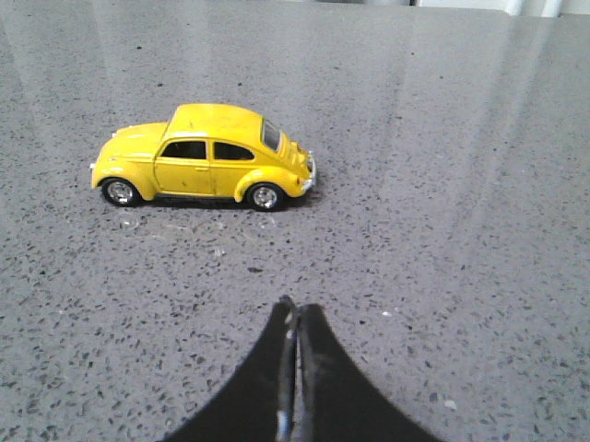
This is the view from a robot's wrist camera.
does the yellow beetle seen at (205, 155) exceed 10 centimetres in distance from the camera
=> yes
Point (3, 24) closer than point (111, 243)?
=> no
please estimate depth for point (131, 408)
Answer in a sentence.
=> The distance between the camera and point (131, 408) comes out to 14.1 centimetres.
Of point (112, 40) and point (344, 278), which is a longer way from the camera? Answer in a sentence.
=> Between point (112, 40) and point (344, 278), the greater distance from the camera belongs to point (112, 40).
